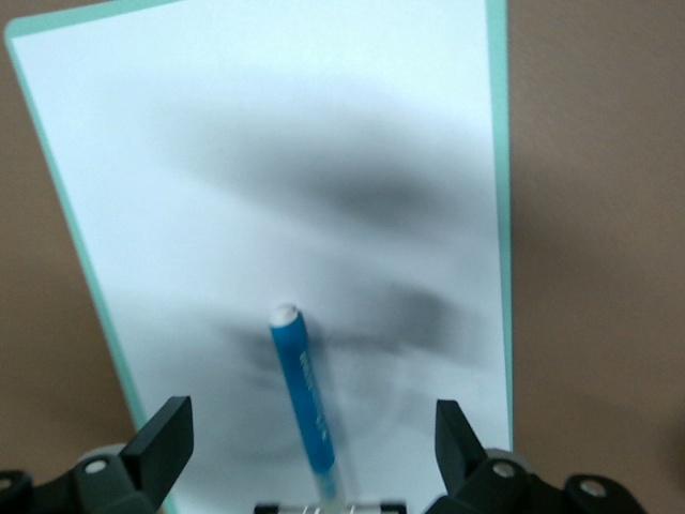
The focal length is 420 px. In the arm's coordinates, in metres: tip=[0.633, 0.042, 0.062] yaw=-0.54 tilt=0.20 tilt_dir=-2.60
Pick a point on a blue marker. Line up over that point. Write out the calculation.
Blue marker: at (289, 332)
Spot straight below the gripper: (334, 338)
Offset right in the picture: about -0.021 m
Offset up in the picture: about 0.010 m
Picture right, in the arm's axes = (cos(yaw), sin(yaw)) = (cos(-0.54), sin(-0.54)) = (0.858, -0.514)
Picture up, in the arm's axes = (-sin(yaw), cos(yaw)) = (0.514, 0.858)
Move = offset right * picture right + offset up * picture up = -0.021 * (0.858, -0.514) + 0.010 * (0.514, 0.858) = (-0.013, 0.019) m
Goal = tip + move = (0.633, 0.042) + (-0.013, 0.019) = (0.620, 0.061) m
Length of the move = sqrt((-0.013)^2 + 0.019^2) = 0.023 m
Lined up before moving (within 0.02 m)? 0.023 >= 0.02, so no
